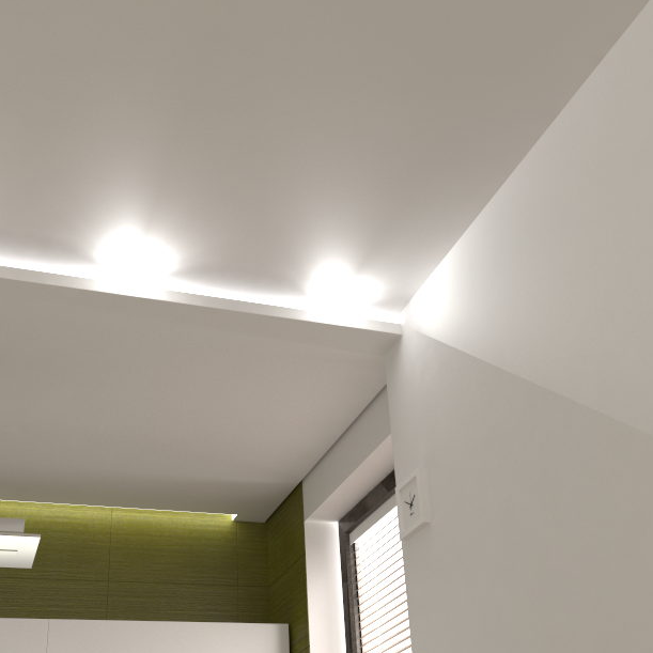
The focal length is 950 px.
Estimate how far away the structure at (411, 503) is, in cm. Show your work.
Endpoints: (424, 467), (402, 539)
True size ≈ 23.9 cm
Size in pixels = √((424 - 402)² + (539 - 467)²) = 75 px
Depth = focal length × true size / size in pixels = 950 × 23.9 / 75 = 302.7 cm
